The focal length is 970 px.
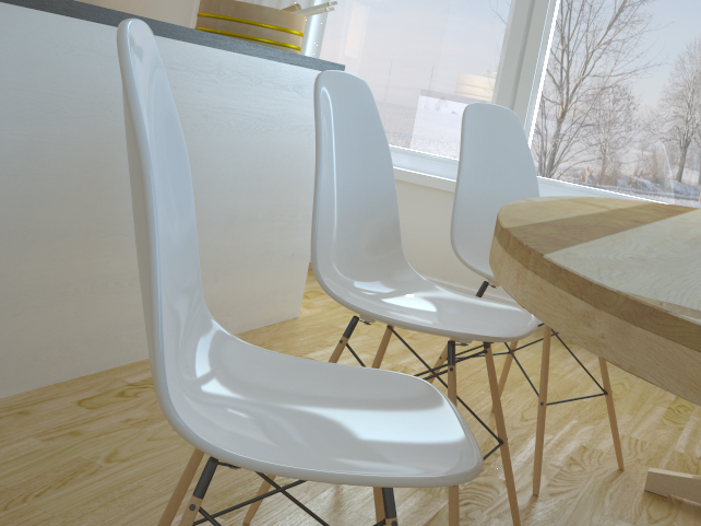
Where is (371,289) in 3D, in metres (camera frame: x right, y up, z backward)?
(0.05, -0.05, -2.04)

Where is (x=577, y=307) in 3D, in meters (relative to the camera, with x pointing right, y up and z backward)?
(0.23, -0.04, -0.97)

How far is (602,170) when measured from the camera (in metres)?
4.22

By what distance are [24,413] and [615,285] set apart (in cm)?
171

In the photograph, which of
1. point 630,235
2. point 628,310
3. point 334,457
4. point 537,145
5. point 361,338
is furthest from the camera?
point 537,145

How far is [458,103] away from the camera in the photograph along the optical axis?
176 inches

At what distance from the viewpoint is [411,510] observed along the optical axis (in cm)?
215

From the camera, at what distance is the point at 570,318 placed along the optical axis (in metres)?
0.98

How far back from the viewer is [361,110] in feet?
6.81

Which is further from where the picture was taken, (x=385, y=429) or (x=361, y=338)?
(x=361, y=338)

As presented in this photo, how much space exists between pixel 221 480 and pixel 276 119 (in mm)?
1387

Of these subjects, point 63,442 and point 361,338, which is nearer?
point 63,442

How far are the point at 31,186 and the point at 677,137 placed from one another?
9.29 ft

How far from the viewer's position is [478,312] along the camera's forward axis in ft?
6.70

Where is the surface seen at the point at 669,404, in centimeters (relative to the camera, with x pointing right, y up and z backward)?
(111, -49, -339)

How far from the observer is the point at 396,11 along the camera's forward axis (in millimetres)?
4575

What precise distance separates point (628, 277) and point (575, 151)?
3.36 meters

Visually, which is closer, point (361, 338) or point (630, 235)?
point (630, 235)

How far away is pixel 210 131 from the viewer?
2.83 m

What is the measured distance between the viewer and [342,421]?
126 centimetres

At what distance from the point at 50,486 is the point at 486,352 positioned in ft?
2.97

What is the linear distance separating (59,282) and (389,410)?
1359 millimetres

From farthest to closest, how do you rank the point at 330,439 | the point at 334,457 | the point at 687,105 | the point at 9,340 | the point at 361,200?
the point at 687,105
the point at 9,340
the point at 361,200
the point at 330,439
the point at 334,457
